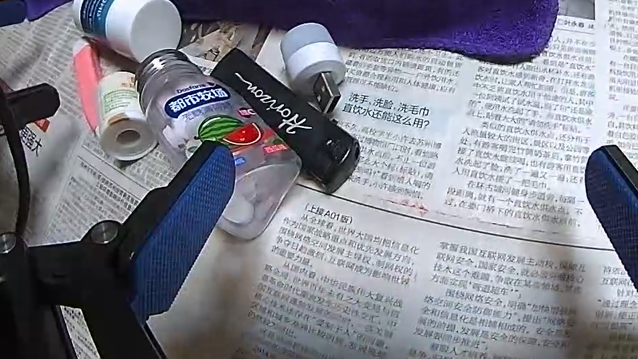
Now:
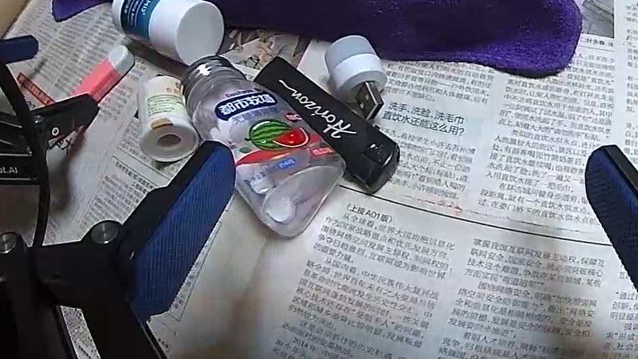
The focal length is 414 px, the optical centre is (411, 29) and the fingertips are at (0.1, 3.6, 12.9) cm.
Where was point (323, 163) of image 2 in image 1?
[277, 161]
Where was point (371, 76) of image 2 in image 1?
[327, 66]
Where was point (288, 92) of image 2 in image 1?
[243, 86]
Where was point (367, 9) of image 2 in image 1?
out of view
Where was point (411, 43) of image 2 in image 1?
[370, 30]
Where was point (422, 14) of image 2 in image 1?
out of view
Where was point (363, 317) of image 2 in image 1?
[323, 325]
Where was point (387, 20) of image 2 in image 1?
[343, 5]
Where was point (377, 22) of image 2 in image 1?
[333, 8]
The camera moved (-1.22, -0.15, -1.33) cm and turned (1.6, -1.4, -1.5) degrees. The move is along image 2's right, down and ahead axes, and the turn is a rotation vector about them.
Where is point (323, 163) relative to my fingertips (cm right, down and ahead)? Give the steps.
In image 1: (277, 161)
Lens distortion: too large to triangulate
Depth ≈ 14.4 cm
Right of the camera ≈ -3.2 cm
Down from the camera ≈ 4.9 cm
Offset = (right, down, depth) − fingertips = (-3.2, 4.9, 14.4) − (0.1, 3.6, 12.9) = (-3.3, 1.3, 1.5) cm
If I closed now, would that point be between the fingertips? maybe
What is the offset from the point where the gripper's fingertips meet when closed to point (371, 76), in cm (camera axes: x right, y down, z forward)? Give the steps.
In image 1: (327, 66)
Lens distortion: small
With the camera's turn undone = (327, 66) rotated by (-1.6, 1.4, 1.5) degrees = (336, 75)
Shift in x = 336 − 371 = -35 px
Pixels from centre = 336 − 411 = -75 px
Depth = (focal length × move right − pixels from centre × move ahead) / shift = (414 × (-1.22) − (-75) × (-1.33)) / (-35) = (-505.08 − 99.75) / (-35) = -604.83 / (-35) = 17.3 cm
Right of the camera = (x − centre x) × depth / focal length = (371 − 411) × 17.3 / 414 = -1.7 cm
Down from the camera = (y − centre y) × depth / focal length = (76 − 29) × 17.3 / 414 = 2.0 cm
Offset = (right, down, depth) − fingertips = (-1.7, 2.0, 17.3) − (0.1, 3.6, 12.9) = (-1.8, -1.6, 4.4) cm
If I closed now, would that point be between the fingertips? no
